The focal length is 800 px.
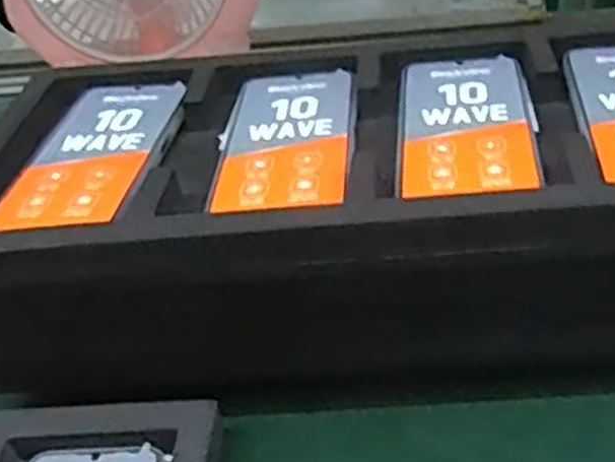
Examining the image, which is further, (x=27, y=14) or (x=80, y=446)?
(x=27, y=14)

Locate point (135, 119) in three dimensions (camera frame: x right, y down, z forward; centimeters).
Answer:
(-11.3, -7.4, 54.2)

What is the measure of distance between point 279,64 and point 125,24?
33.2 centimetres

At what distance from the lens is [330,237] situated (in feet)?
1.310

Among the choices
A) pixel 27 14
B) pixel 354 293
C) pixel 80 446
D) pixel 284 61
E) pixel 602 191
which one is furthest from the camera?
pixel 27 14

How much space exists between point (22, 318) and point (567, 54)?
0.378 metres

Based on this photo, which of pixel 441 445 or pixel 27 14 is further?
pixel 27 14

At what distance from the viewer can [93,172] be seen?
49.5cm

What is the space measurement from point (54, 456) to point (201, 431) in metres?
0.086

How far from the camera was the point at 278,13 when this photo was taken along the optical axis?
0.999m

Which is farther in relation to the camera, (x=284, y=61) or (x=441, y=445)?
(x=284, y=61)

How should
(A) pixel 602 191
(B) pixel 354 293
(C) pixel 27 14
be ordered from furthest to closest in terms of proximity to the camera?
(C) pixel 27 14
(B) pixel 354 293
(A) pixel 602 191

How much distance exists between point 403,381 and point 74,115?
281 millimetres

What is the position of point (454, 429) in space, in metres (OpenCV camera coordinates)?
(0.086, 0.116, 0.471)

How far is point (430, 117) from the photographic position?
0.488m

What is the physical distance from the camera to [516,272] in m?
0.422

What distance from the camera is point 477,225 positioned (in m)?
0.386

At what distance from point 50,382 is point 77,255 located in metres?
0.135

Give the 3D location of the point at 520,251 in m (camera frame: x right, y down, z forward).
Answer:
(0.108, 0.010, 0.402)

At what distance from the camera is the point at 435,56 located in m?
0.553

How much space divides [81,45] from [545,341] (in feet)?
1.894

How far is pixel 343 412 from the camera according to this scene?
0.498m

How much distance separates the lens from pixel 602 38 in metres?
0.536
